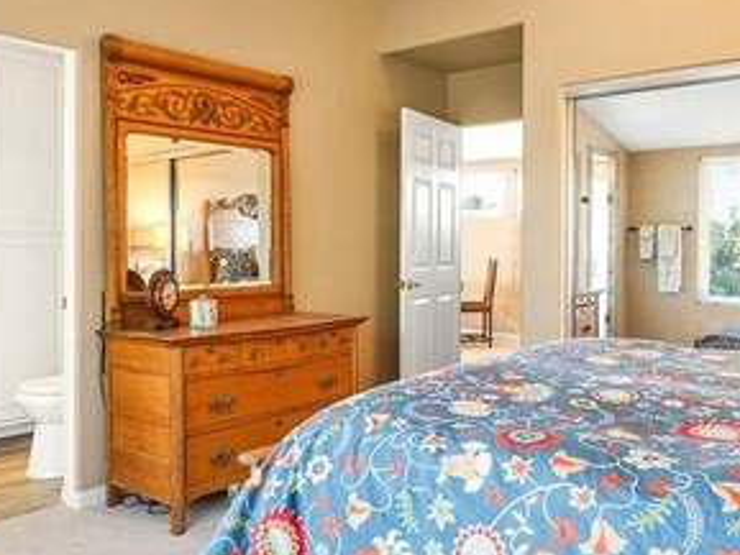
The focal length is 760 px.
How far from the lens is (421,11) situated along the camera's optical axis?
462 centimetres

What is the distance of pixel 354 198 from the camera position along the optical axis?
188 inches

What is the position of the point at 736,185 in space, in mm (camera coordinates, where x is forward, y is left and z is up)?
(3631, -1711, 441)

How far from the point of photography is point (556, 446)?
1354mm

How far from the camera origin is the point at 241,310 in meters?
4.06

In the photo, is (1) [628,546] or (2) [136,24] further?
(2) [136,24]

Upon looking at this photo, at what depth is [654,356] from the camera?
230 cm

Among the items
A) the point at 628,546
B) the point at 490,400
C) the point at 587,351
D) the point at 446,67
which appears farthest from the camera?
the point at 446,67

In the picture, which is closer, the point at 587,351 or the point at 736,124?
the point at 587,351

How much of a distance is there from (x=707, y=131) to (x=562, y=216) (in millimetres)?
798

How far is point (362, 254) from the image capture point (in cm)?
485

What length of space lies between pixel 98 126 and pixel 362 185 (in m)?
1.83

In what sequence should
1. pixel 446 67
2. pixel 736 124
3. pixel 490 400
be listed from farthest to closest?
pixel 446 67 → pixel 736 124 → pixel 490 400

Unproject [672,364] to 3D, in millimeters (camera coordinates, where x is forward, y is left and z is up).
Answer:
(2188, -844, -239)

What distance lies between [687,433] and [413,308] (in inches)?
135

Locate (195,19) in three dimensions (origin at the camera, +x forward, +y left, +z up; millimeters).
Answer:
(3856, 913, 1355)

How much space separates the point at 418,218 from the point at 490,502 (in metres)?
3.67

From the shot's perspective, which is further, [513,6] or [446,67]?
[446,67]

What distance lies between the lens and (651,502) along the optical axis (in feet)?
3.85

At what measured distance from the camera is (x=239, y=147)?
403 cm

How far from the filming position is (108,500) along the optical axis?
352 cm

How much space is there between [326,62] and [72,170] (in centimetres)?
176

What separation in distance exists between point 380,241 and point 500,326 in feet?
13.3
